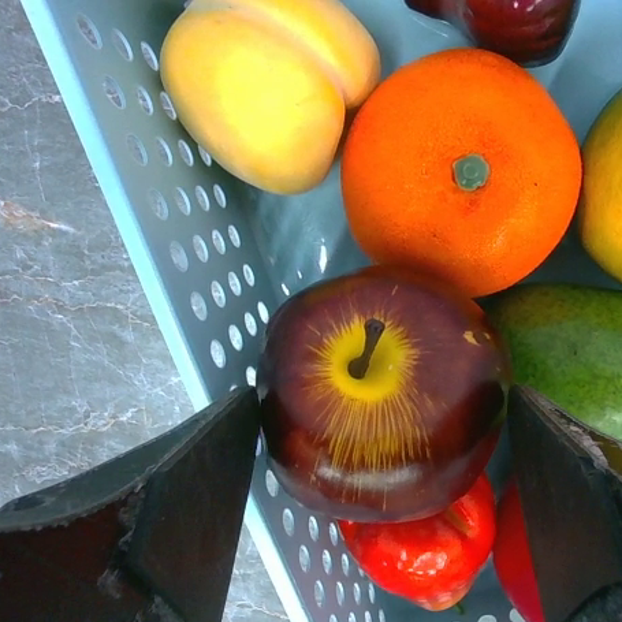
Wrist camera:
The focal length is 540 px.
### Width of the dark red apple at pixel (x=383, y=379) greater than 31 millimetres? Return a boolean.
True

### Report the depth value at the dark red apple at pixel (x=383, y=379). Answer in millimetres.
131 millimetres.

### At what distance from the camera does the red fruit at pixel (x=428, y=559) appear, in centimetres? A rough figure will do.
18 centimetres.

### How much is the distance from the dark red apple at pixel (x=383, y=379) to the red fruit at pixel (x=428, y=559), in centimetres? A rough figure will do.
8 centimetres.

